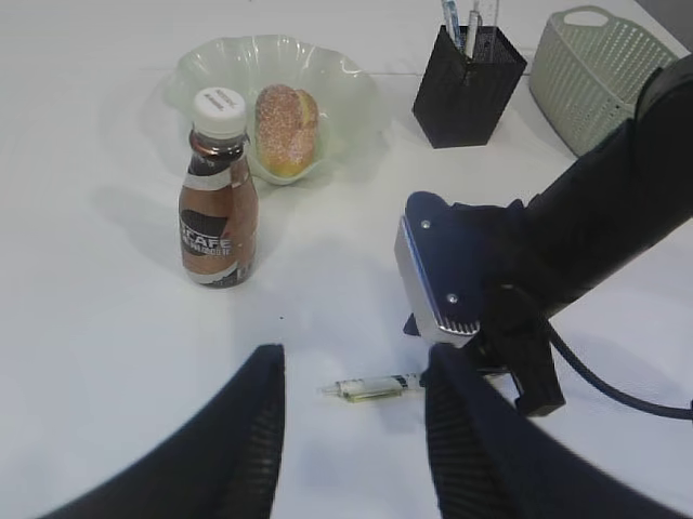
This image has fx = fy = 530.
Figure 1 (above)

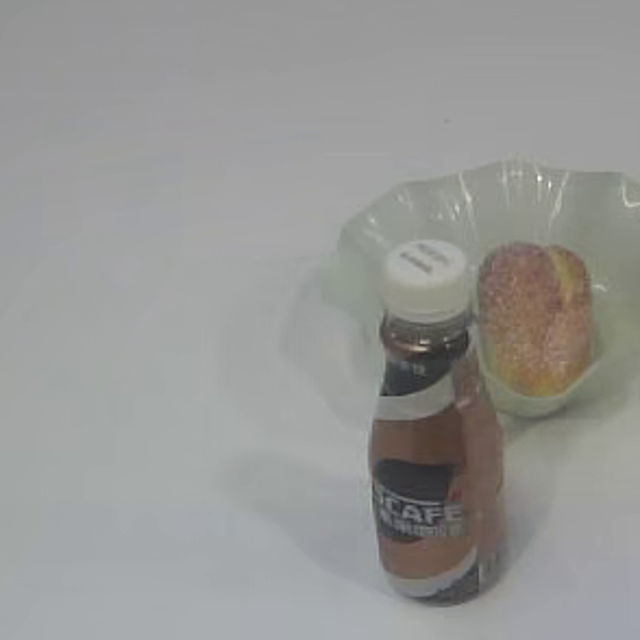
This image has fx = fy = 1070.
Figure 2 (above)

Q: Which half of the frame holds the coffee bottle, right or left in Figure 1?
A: left
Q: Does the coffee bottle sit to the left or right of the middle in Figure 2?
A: right
